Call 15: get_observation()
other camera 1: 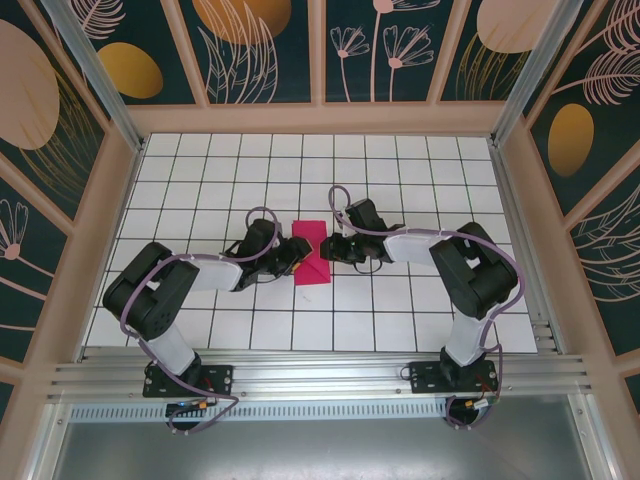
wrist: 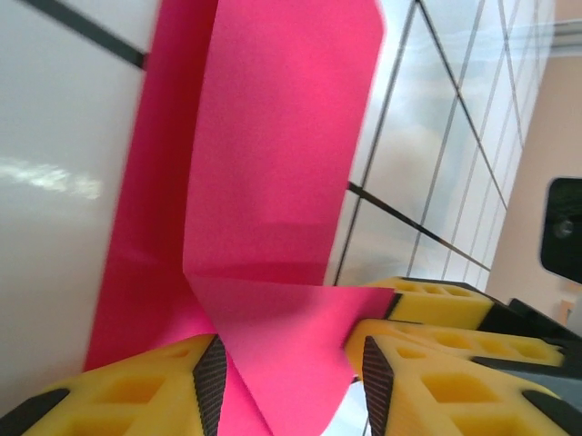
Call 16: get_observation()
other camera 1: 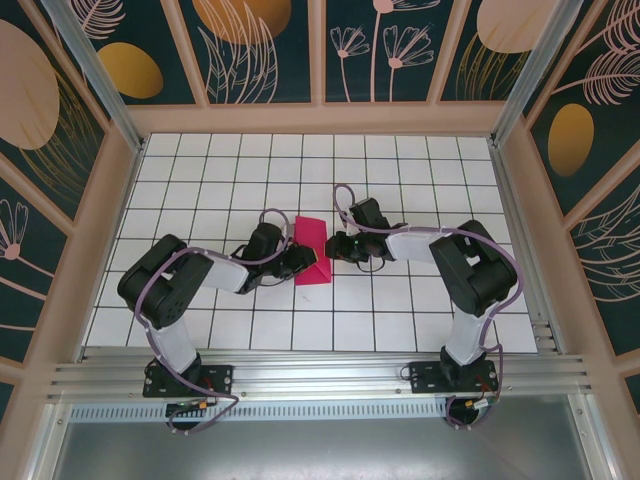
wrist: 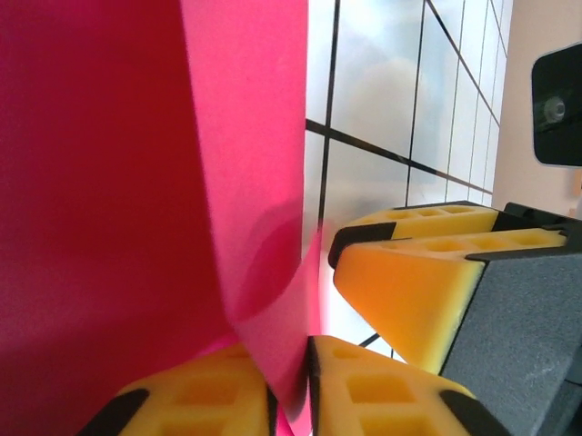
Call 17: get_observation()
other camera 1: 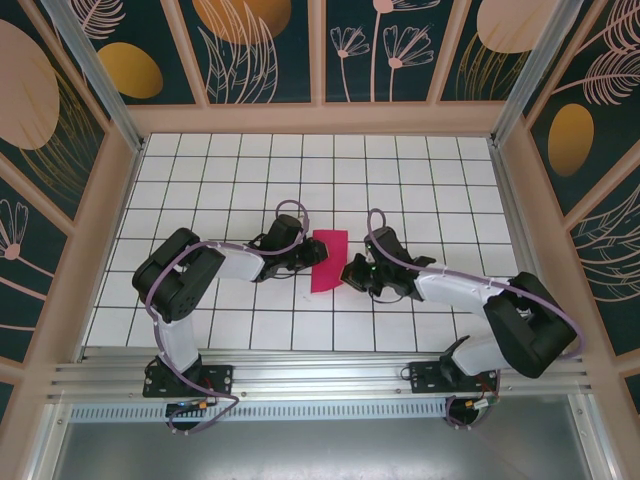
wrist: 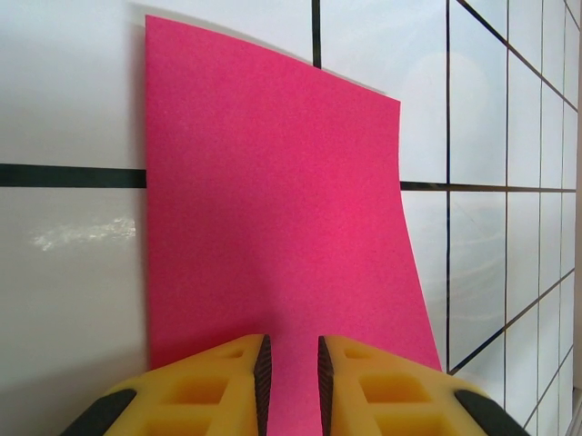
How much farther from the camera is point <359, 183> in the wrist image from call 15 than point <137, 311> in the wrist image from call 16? 8.5 cm
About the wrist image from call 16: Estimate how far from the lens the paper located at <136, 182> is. about 7.7 cm
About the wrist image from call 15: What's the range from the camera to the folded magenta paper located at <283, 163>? about 12.1 cm
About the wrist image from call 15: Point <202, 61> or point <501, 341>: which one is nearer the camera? point <202, 61>
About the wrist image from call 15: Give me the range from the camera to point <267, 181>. about 11.6 cm
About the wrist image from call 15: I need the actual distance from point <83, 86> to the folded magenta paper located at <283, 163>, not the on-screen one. about 6.4 cm
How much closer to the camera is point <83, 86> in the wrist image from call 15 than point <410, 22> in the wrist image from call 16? 12.9 cm
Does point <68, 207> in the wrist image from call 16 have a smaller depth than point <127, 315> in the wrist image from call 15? yep
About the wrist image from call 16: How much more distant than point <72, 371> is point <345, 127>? about 7.8 cm
